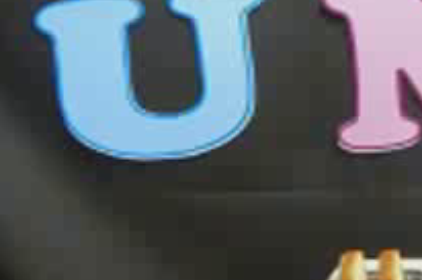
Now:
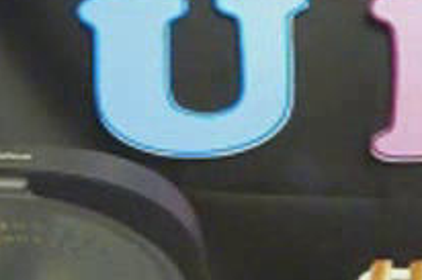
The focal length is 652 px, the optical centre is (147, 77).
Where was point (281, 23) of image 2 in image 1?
[237, 21]
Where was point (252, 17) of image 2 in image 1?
[207, 16]
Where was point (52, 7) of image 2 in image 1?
[10, 17]
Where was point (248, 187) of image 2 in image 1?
[219, 185]
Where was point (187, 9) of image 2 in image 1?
[142, 12]
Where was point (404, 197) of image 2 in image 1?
[376, 187]
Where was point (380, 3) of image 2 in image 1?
out of view
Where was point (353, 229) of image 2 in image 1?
[327, 223]
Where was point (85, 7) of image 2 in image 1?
[42, 16]
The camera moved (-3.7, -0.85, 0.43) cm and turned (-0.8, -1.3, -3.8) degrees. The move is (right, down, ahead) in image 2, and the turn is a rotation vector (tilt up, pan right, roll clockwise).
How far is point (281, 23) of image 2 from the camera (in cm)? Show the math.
In image 1: (237, 21)
Lens distortion: too large to triangulate
Depth ~ 93.1 cm
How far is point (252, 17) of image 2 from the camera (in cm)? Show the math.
In image 1: (207, 16)
Lens distortion: too large to triangulate
Depth ~ 94.1 cm
